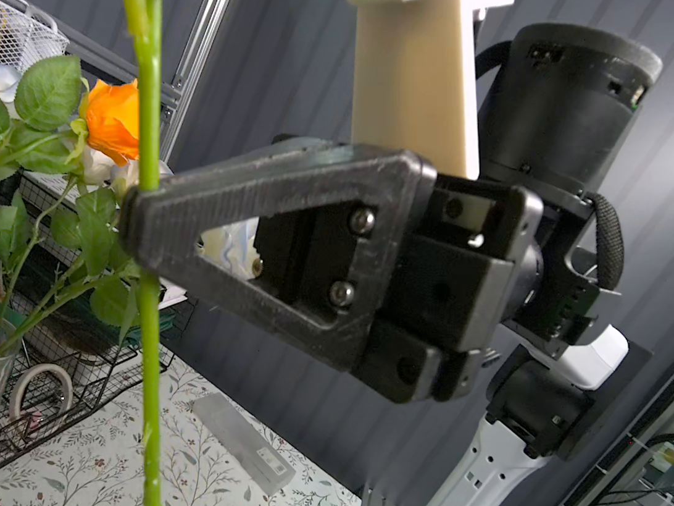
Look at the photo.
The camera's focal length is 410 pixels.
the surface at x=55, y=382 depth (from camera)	22.2 inches
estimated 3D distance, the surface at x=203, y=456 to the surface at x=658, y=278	29.3 inches
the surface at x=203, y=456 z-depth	24.7 inches
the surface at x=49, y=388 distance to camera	21.5 inches
